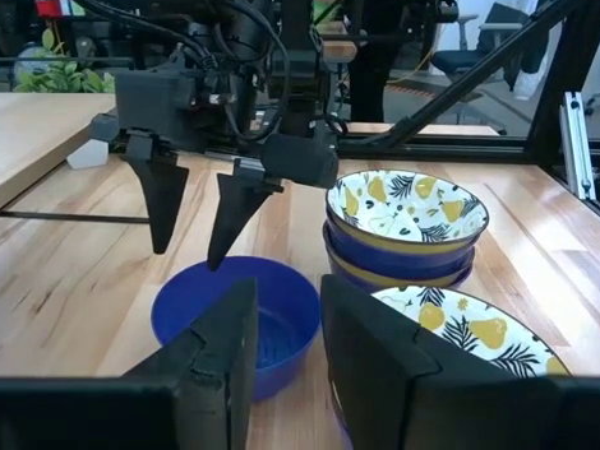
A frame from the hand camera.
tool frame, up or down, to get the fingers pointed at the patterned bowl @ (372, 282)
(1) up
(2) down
2
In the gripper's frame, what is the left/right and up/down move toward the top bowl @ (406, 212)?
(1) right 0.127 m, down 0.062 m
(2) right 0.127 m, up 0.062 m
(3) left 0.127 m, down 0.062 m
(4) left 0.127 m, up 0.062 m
1
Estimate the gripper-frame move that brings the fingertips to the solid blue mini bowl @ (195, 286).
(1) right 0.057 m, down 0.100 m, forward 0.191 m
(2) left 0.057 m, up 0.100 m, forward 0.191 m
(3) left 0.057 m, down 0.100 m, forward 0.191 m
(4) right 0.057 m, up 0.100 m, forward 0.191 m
3
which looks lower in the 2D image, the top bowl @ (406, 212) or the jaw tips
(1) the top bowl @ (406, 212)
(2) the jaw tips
2
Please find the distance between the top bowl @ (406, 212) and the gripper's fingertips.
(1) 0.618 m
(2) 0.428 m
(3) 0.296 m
3
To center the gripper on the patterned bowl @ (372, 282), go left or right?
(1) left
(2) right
2
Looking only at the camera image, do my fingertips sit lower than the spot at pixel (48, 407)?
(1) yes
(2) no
2
